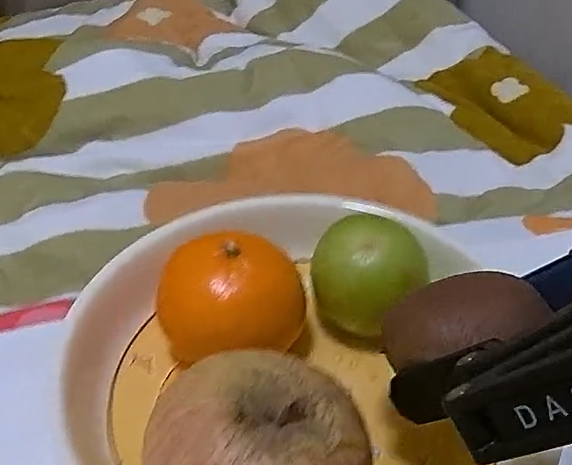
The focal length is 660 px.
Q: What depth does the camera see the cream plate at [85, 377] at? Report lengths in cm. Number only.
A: 24.7
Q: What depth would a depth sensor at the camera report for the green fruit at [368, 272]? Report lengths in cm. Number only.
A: 26.7
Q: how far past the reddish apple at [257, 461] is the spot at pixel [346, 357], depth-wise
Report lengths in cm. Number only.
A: 10.9
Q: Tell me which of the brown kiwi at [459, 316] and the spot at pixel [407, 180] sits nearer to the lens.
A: brown kiwi at [459, 316]
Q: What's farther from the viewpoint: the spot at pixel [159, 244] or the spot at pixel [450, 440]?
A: spot at pixel [159, 244]
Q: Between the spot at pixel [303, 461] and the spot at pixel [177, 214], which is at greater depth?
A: spot at pixel [177, 214]
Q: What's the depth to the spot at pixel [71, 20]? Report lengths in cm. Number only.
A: 107.6
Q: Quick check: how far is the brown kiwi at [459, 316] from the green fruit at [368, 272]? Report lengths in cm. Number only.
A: 6.2
